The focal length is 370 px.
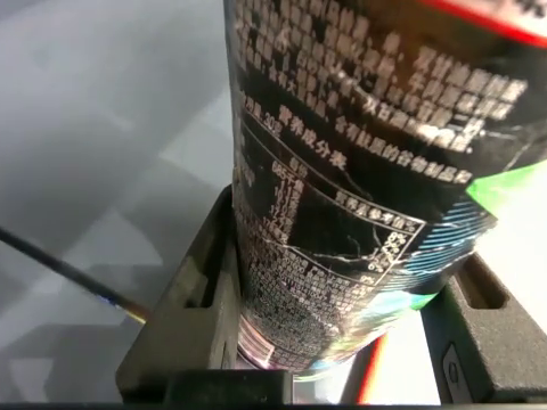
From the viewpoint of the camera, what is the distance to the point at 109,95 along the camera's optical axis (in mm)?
244

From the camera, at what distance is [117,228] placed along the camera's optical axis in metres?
0.189

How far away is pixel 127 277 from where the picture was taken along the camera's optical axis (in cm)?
17.6

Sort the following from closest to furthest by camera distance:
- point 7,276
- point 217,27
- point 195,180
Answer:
point 7,276, point 195,180, point 217,27

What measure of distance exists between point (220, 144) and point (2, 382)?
0.490 feet

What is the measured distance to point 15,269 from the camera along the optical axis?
172 mm

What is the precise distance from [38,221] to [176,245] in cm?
6.5

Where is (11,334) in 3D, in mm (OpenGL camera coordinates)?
(-104, -52, -157)

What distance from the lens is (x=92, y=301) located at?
0.551ft

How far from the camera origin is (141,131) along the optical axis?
0.229 m

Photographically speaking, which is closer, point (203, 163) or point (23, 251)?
point (23, 251)

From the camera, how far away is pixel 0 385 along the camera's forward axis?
0.481 feet

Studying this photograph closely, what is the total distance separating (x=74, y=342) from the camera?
15.8cm

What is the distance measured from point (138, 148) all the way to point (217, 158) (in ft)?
0.144

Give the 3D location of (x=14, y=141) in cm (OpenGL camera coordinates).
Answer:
(-13.7, 3.3, -21.1)

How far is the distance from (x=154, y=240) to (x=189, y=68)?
140 millimetres

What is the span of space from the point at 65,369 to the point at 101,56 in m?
0.203

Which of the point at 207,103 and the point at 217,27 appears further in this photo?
the point at 217,27

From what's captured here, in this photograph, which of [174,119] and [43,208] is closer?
[43,208]

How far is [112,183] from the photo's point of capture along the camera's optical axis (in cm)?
20.4

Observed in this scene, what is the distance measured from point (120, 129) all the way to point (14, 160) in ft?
0.177

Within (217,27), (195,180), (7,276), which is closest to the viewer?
(7,276)

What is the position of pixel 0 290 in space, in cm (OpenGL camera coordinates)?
(-11.4, -3.6, -16.6)
